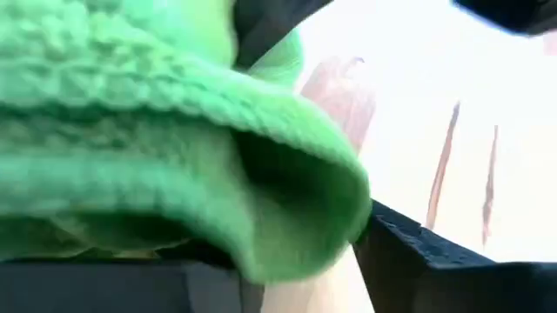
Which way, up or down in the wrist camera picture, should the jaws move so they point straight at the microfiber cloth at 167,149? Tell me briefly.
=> Head up to aim at the microfiber cloth.
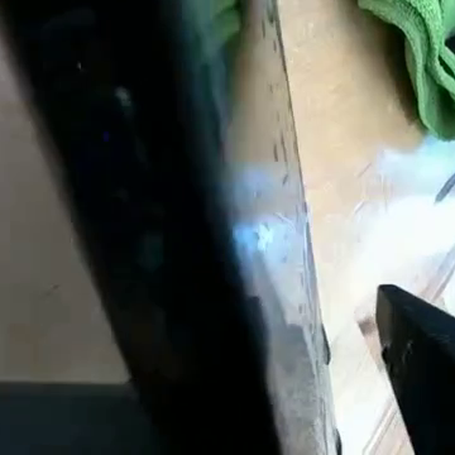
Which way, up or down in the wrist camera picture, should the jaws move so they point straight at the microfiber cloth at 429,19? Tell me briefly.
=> Head up to aim at the microfiber cloth at 429,19.
